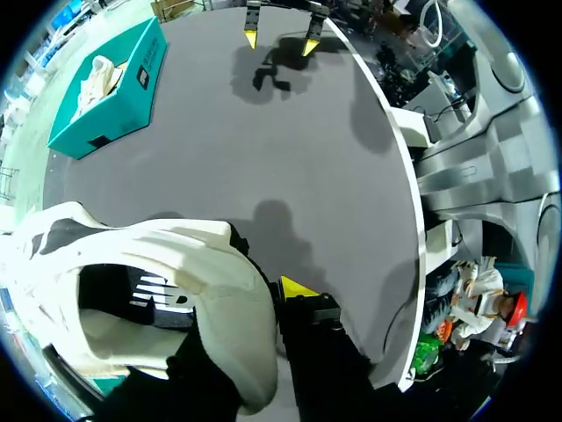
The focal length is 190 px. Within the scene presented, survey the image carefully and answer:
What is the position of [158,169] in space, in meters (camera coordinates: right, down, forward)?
(-0.238, -0.083, 0.325)

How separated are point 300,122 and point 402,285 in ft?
1.524

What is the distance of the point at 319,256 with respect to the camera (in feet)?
1.128

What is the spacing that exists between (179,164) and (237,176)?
124 mm

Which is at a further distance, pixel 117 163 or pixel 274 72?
pixel 274 72

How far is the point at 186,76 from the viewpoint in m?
0.351

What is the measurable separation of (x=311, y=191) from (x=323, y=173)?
0.046 metres

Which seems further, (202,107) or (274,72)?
(274,72)

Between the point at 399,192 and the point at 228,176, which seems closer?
the point at 228,176

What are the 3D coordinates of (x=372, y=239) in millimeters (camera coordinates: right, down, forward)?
(215, 65, 359)

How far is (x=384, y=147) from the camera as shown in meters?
0.387

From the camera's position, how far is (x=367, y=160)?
0.376 metres

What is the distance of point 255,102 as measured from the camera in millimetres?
361

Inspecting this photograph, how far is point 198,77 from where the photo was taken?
1.161 feet

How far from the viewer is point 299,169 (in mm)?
356

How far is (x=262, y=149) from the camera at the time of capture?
0.352 m

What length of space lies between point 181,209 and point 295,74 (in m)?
0.420
